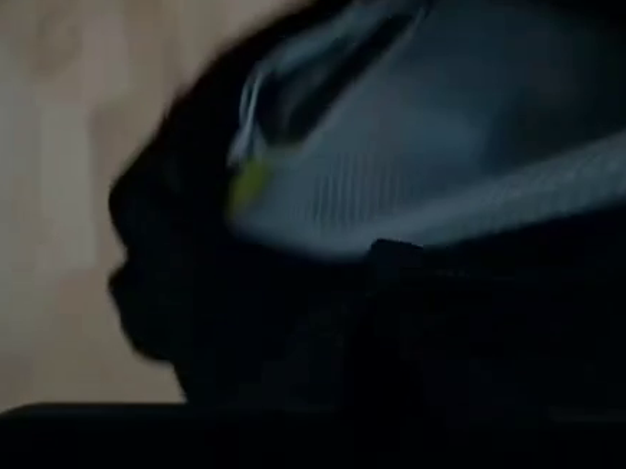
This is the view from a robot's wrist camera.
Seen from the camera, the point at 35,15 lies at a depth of 44.5 cm.
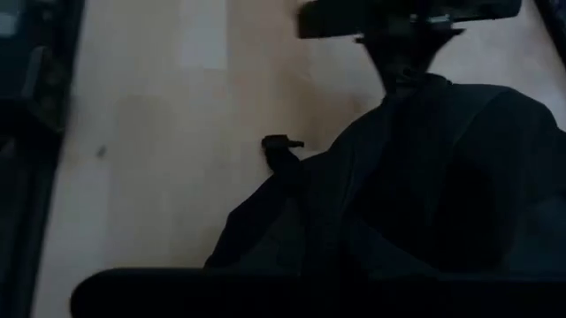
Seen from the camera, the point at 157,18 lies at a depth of 26.5 cm.
